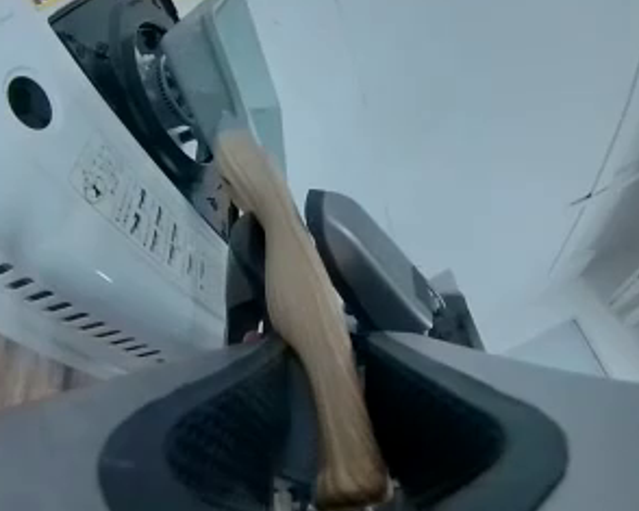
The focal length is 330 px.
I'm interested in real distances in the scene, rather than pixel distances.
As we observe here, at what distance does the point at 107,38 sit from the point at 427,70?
77.8 centimetres

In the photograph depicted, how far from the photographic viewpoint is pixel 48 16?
0.346 ft

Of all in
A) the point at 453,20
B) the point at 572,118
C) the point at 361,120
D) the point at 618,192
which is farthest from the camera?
the point at 618,192

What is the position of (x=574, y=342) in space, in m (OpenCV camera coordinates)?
(2.023, 0.791, 2.301)

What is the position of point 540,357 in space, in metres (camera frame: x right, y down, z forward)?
(1.720, 0.878, 2.359)

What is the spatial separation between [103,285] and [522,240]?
6.146 feet

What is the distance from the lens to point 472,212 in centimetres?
127.1

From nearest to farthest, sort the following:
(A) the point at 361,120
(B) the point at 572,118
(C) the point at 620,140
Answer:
(A) the point at 361,120 → (B) the point at 572,118 → (C) the point at 620,140

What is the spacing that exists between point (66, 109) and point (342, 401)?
16.4cm

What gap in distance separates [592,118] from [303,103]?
1149 millimetres

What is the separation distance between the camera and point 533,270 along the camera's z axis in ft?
6.520

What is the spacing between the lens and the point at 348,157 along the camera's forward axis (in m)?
0.914

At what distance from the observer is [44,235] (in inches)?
4.25

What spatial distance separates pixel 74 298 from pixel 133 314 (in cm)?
3.0

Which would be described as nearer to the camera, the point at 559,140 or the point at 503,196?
the point at 559,140

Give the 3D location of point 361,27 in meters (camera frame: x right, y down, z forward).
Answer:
(0.096, -0.501, 0.608)

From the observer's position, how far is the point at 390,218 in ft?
3.890

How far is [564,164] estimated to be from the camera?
116.7cm

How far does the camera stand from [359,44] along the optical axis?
641mm

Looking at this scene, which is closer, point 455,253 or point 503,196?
point 503,196

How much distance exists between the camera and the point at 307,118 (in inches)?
30.81

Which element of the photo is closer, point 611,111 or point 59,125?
point 59,125

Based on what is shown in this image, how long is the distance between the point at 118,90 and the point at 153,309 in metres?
0.133
